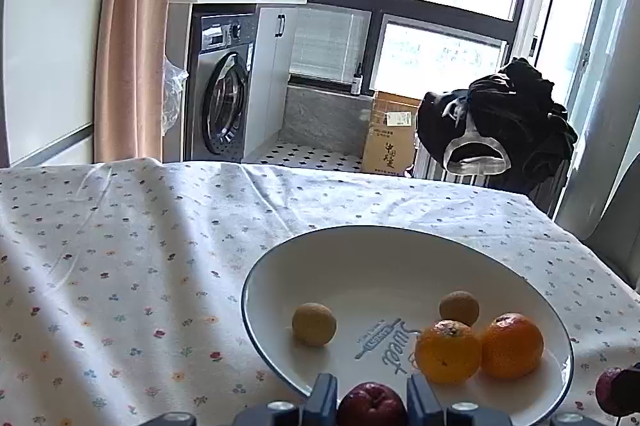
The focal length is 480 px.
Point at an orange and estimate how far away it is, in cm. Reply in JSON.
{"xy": [449, 352], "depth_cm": 27.5}
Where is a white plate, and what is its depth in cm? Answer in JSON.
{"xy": [384, 280], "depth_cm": 35.8}
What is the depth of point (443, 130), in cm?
127.2
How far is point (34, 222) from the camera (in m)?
0.36
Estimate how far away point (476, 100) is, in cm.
124.0
